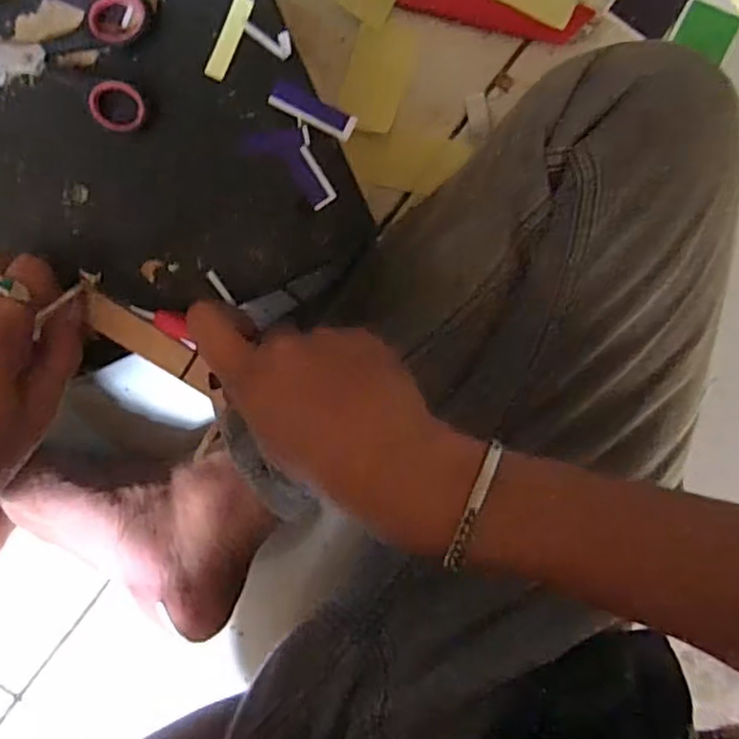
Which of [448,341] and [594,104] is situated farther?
[448,341]

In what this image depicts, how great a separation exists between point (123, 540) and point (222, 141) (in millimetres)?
282

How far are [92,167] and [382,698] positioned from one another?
0.321 meters

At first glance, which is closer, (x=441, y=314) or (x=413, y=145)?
(x=441, y=314)

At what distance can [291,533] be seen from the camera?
0.567m

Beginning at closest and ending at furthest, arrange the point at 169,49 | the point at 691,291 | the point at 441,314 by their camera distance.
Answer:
the point at 169,49 < the point at 691,291 < the point at 441,314

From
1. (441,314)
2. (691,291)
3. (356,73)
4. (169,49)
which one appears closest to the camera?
(169,49)

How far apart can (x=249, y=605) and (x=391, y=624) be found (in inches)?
7.35

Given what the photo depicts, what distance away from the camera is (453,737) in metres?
0.346

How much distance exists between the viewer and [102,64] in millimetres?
336

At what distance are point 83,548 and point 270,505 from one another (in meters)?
0.137

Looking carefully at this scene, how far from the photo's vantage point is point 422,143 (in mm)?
481

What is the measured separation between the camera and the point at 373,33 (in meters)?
0.457

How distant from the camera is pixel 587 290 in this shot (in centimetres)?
38.3

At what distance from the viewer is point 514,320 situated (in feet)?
1.334

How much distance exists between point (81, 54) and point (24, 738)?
1.768 ft

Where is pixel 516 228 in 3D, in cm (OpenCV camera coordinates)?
(8.6, -8.4, 39.4)

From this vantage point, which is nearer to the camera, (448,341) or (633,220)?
(633,220)

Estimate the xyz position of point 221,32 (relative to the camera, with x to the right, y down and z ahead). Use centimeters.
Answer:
(-7.8, -17.9, 33.5)

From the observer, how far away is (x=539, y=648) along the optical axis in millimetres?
375

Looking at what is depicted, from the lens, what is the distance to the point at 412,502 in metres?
0.292

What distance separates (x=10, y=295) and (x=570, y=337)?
297 millimetres

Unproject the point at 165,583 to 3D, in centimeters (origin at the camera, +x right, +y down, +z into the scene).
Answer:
(-14.0, 14.3, 47.0)
